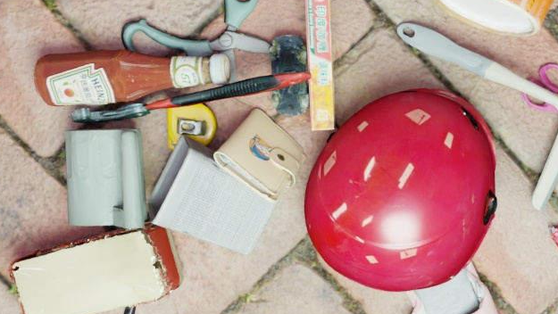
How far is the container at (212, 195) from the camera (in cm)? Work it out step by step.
Edge pixels: (160, 175), (264, 229)
Actual size ≈ 12.9 cm
Size in the image = √((264 − 160)² + (229 − 175)²) = 117 px
Focal length ≈ 820 px
Depth = focal length × actual size / size in the image = 820 × 12.9 / 117 = 90.4 cm
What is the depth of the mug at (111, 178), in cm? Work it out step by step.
Edge pixels: (106, 129), (106, 226)
Actual size ≈ 10.5 cm
Size in the image = 226 − 129 = 97 px
Depth = focal length × actual size / size in the image = 820 × 10.5 / 97 = 88.8 cm
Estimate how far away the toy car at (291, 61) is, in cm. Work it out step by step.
Edge pixels: (287, 34), (291, 116)
Actual size ≈ 9.3 cm
Size in the image = √((291 − 287)² + (116 − 34)²) = 82 px
Depth = focal length × actual size / size in the image = 820 × 9.3 / 82 = 93.0 cm
